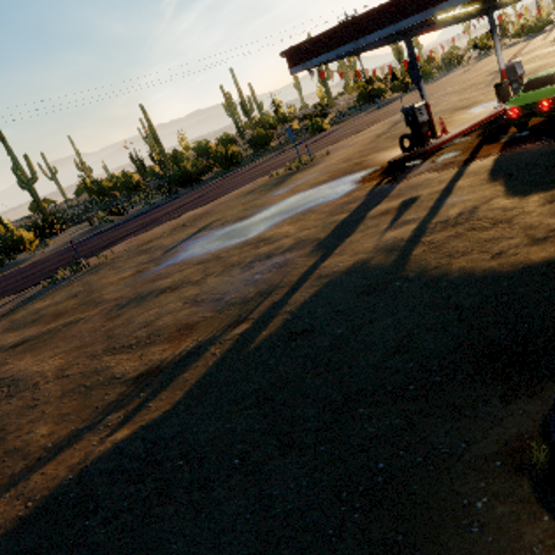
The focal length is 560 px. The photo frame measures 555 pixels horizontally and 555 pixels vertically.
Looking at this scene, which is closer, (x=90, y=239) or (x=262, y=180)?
(x=262, y=180)

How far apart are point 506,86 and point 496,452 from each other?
23.5m

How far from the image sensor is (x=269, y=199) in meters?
23.0

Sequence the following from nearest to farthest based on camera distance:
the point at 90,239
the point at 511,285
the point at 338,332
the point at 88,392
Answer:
1. the point at 511,285
2. the point at 338,332
3. the point at 88,392
4. the point at 90,239

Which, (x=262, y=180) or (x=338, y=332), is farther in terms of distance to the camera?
(x=262, y=180)

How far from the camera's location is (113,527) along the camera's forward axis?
20.4 ft

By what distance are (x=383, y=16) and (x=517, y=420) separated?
14.9m

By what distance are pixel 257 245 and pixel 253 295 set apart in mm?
4525

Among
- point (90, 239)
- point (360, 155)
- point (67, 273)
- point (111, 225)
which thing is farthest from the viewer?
point (111, 225)

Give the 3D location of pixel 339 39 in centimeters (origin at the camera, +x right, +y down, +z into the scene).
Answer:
(210, -744, 1825)

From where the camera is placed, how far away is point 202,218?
2425 centimetres

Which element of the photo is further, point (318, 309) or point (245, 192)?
point (245, 192)

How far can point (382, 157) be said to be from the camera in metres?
23.1

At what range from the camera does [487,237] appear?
9.71 meters

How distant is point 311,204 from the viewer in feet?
62.3

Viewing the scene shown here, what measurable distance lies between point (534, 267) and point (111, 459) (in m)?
6.37

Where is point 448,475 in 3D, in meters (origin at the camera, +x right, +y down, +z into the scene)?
(1.48, 1.71, 4.56)

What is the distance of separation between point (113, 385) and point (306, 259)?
4924 millimetres

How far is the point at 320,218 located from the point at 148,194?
28.7m

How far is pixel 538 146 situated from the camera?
14591 millimetres

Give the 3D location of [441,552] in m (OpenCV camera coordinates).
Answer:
(1.22, 2.04, 3.89)

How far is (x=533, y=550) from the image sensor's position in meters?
3.49

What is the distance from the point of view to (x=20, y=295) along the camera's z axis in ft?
73.7
